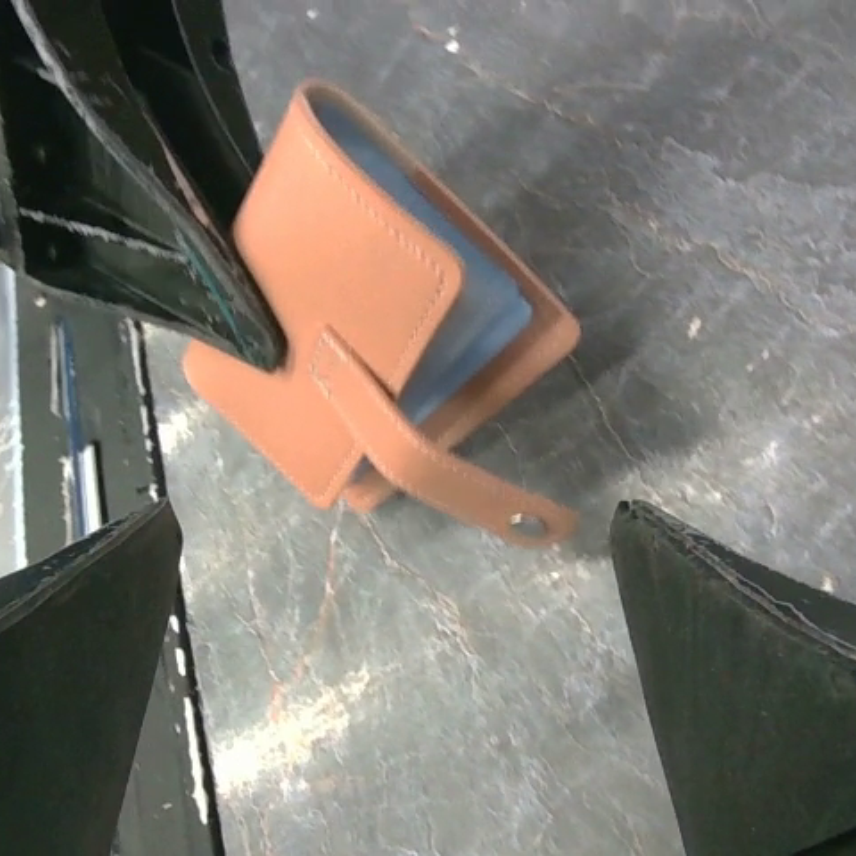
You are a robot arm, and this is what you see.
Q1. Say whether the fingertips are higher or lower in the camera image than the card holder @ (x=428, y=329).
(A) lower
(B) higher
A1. A

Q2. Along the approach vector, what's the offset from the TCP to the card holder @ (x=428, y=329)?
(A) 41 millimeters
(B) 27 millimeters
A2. A

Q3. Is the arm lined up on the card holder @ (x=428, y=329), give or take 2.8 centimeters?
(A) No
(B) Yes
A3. B

